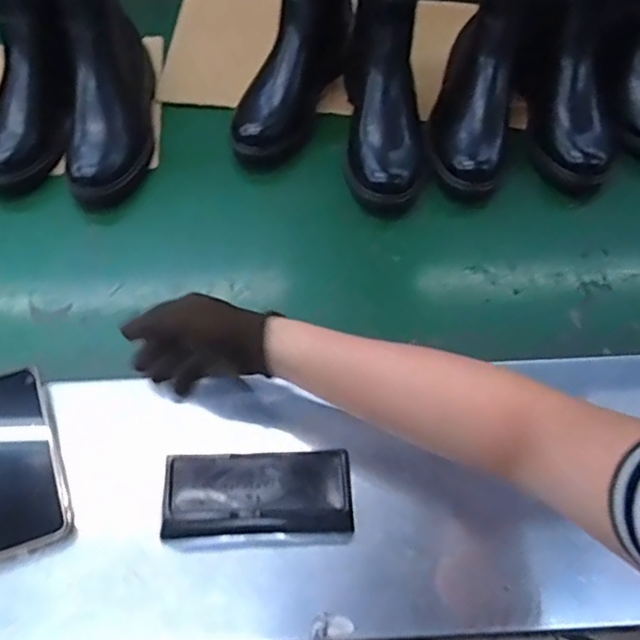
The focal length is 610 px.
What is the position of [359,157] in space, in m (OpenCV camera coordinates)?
(0.041, -0.182, 0.702)

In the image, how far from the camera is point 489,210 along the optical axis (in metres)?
0.813

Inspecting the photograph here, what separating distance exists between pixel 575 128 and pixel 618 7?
0.467ft

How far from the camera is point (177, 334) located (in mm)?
497

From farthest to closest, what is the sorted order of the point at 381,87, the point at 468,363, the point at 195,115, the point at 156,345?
the point at 195,115 > the point at 381,87 > the point at 156,345 > the point at 468,363

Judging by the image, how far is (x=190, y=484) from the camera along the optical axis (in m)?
0.478

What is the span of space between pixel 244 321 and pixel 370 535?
20.4 centimetres

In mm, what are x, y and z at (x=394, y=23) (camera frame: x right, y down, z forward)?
(75, -312, 663)

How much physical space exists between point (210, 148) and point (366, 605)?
53.3 cm

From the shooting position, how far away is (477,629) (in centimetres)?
48.0

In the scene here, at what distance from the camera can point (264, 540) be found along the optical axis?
0.488 meters

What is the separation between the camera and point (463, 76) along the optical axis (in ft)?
2.448

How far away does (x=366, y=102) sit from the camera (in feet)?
2.277

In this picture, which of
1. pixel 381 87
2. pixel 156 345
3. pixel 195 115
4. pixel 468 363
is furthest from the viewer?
pixel 195 115

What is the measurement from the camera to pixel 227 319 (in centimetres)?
49.2

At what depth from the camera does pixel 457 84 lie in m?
0.753

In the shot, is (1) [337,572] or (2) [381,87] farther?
(2) [381,87]

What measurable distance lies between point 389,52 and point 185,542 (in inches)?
21.35

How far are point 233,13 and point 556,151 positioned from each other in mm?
476

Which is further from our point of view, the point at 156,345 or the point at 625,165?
the point at 625,165

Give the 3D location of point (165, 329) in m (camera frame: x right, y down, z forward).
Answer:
(-0.130, 0.009, 0.499)

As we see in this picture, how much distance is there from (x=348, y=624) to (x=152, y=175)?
53.3 cm

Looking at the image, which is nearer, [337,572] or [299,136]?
[337,572]
